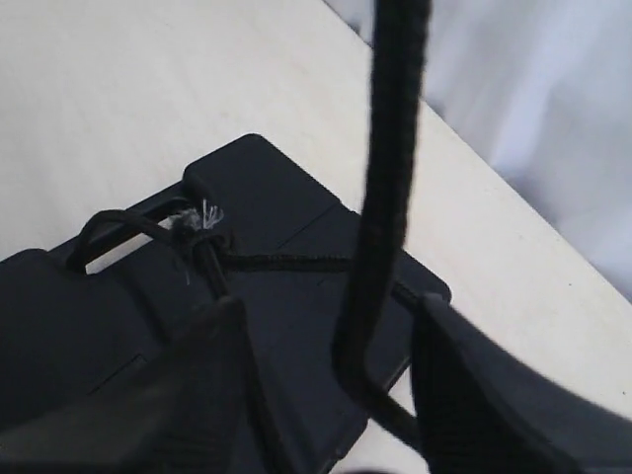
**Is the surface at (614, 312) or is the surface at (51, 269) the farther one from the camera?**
the surface at (614, 312)

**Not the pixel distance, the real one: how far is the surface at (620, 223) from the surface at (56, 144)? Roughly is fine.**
520 millimeters

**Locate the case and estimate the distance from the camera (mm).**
(287, 227), 357 millimeters

